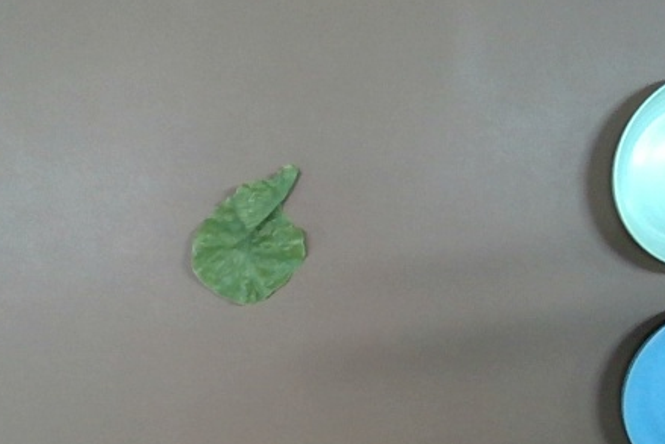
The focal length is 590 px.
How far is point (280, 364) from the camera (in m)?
0.63
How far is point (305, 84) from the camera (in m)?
0.59
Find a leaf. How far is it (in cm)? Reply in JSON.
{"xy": [247, 247], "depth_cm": 60.9}
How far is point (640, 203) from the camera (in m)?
0.59
